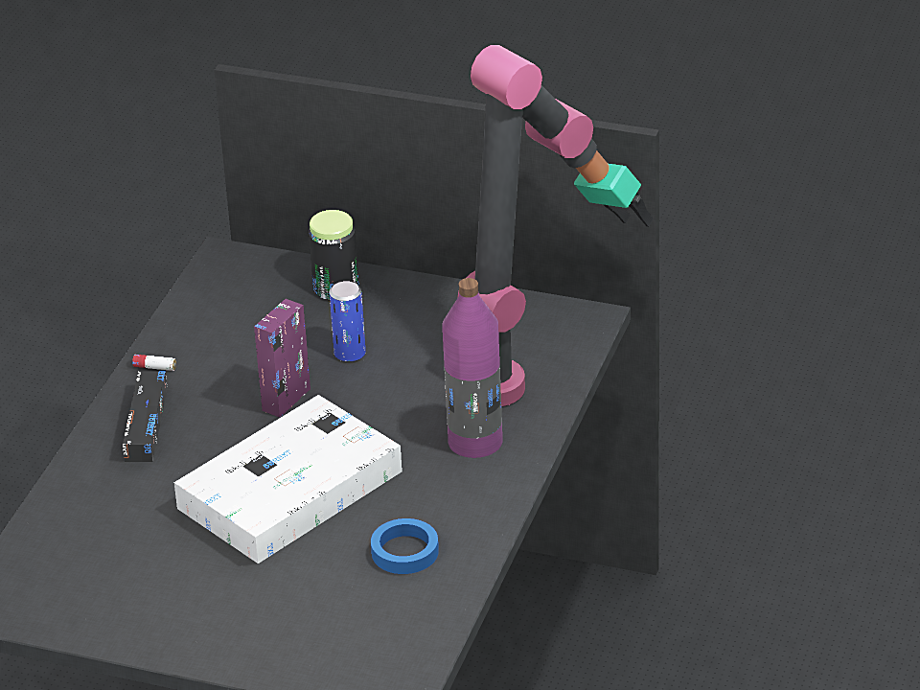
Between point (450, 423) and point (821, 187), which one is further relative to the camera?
point (821, 187)

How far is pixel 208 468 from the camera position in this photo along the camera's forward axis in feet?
15.978

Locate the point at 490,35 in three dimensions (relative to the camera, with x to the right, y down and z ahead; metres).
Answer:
(0.071, -0.731, 7.342)

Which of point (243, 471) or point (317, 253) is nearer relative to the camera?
point (243, 471)

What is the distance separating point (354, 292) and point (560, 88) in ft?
7.040

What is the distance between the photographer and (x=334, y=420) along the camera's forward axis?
495.5 centimetres

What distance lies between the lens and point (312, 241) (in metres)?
5.248

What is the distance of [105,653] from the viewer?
4616 mm

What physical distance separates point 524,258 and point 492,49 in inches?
29.04

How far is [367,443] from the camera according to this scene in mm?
4905

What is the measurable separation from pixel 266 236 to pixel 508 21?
1.940 m

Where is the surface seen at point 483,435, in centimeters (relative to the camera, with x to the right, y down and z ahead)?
(3.7, 14.4, 492.8)

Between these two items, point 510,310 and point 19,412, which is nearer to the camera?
point 510,310

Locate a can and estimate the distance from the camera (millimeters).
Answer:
(347, 321), 5113 millimeters

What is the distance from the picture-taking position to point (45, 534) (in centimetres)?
484.2

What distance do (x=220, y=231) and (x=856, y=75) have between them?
1535 mm

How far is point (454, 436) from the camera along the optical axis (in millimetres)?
4944

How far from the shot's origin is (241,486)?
4.831 meters
